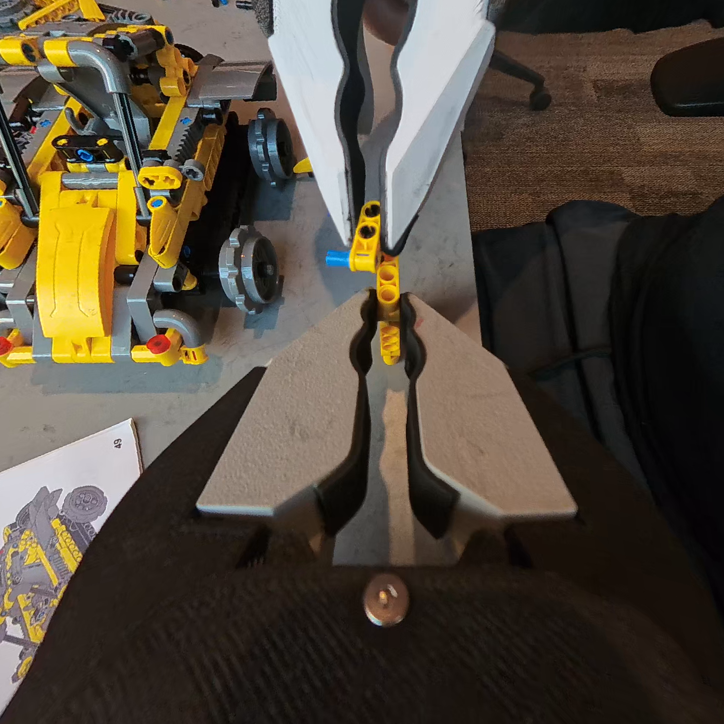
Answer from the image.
> I need to know which of the spot at pixel (362, 532) and the spot at pixel (641, 3) is farther from the camera.
the spot at pixel (641, 3)
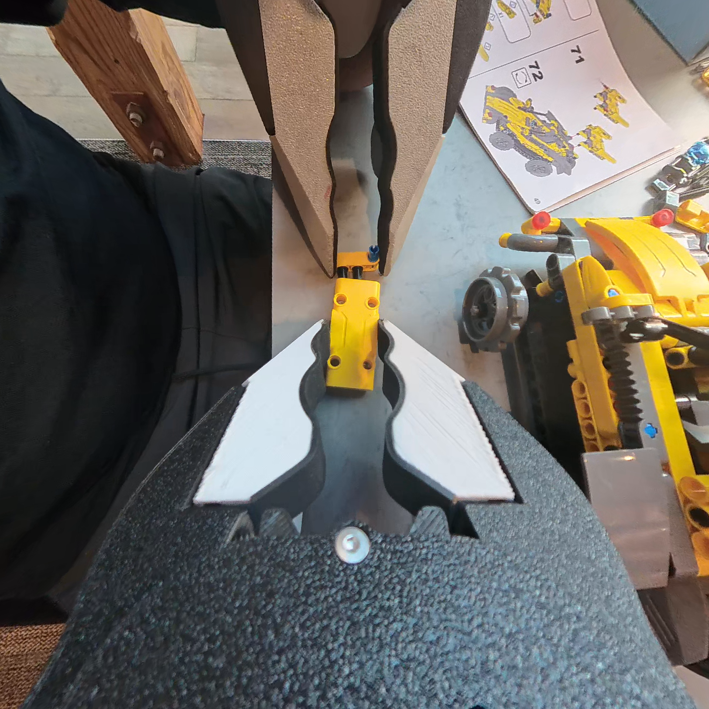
> I need to know which of the spot at pixel (174, 237) and the yellow panel at (352, 341) is farther from the camera.
the spot at pixel (174, 237)
